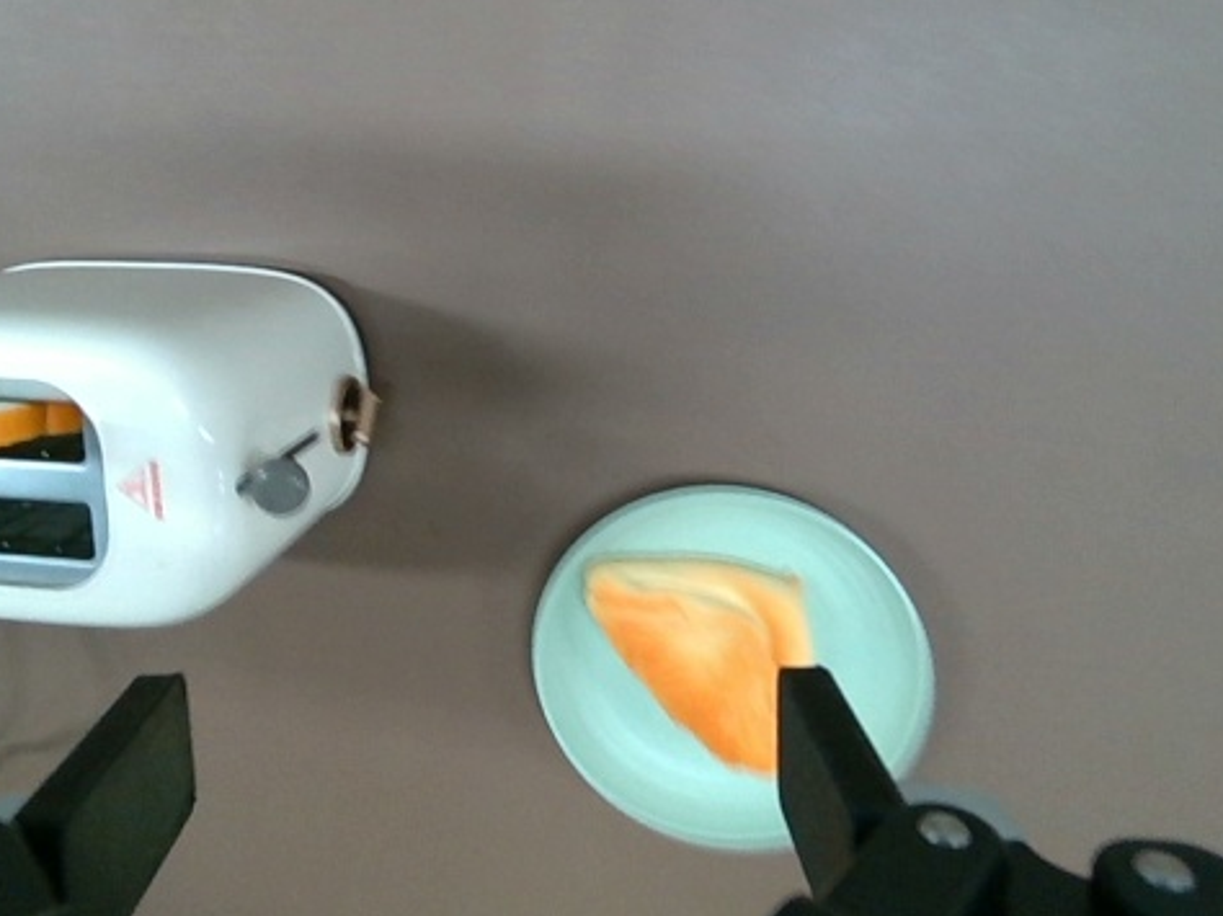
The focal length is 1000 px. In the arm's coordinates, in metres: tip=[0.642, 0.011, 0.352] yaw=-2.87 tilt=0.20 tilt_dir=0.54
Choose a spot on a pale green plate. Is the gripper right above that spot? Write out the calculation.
Pale green plate: at (623, 741)
Where the gripper would land: (675, 296)
Offset right in the picture ≈ -0.027 m
Offset up in the picture ≈ -0.245 m
Picture right, in the arm's axes = (cos(yaw), sin(yaw)) = (cos(-2.87), sin(-2.87)) = (-0.963, -0.268)
Picture up, in the arm's axes = (-sin(yaw), cos(yaw)) = (0.268, -0.963)
Move = offset right × picture right + offset up × picture up = -0.027 × (-0.963, -0.268) + (-0.245) × (0.268, -0.963) = (-0.040, 0.243) m
New position = tip + move = (0.642, 0.011) + (-0.040, 0.243) = (0.602, 0.254) m
Length of the move = √((-0.040)² + 0.243²) = 0.246 m
Lined up (within 0.02 m)? 0.246 ≥ 0.02, so no
